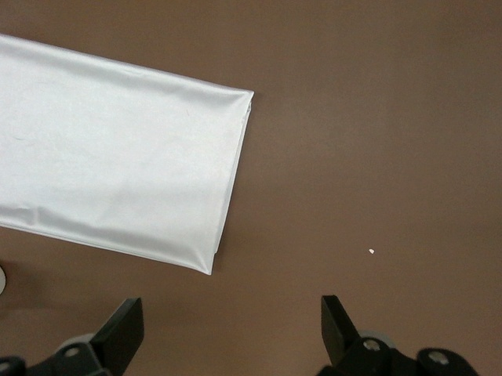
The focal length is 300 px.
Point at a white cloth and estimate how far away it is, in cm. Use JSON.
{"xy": [119, 152], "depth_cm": 56.7}
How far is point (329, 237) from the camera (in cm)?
58.6
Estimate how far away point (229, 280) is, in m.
0.593
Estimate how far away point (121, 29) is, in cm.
54.8
